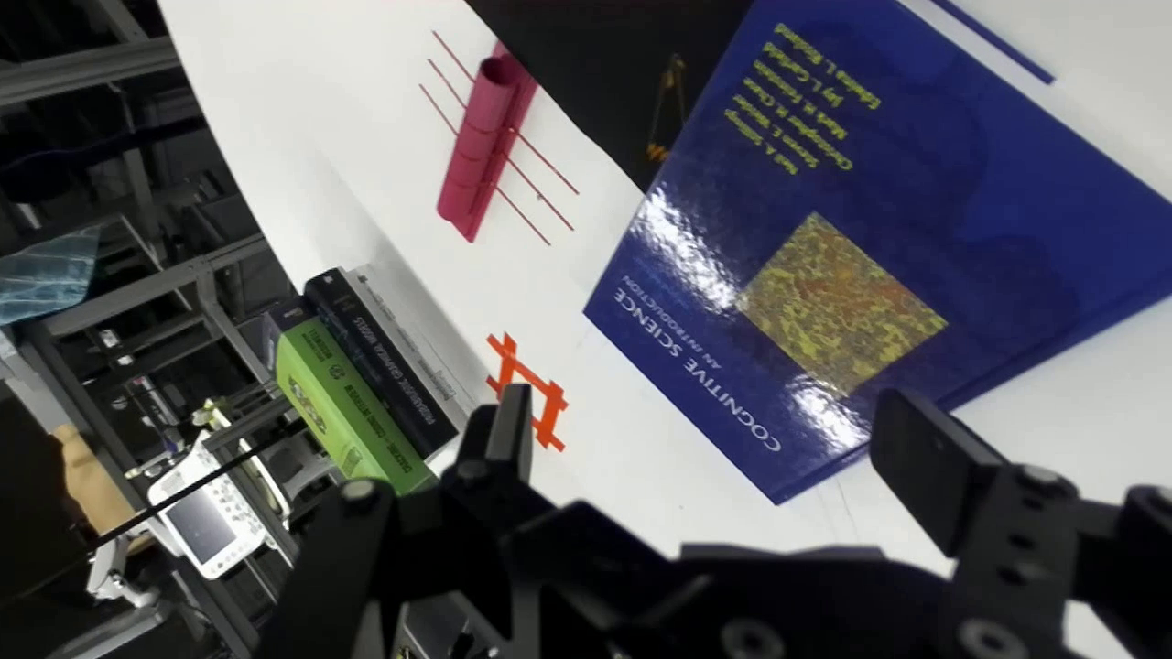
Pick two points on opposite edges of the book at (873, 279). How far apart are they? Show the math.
Real size ≈ 18.2 cm
Endpoints: (680, 136), (1007, 378)
Apparent size = √((1007 - 680)² + (378 - 136)²) = 407 px
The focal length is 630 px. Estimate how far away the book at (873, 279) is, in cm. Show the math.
Depth = focal length · real size / apparent size = 630 · 18.2 / 407 = 28.2 cm
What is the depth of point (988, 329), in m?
0.261
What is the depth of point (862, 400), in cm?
32.0
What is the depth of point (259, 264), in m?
3.239
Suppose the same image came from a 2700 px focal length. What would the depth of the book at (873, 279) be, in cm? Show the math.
Depth = focal length · real size / apparent size = 2700 · 18.2 / 407 = 120.7 cm
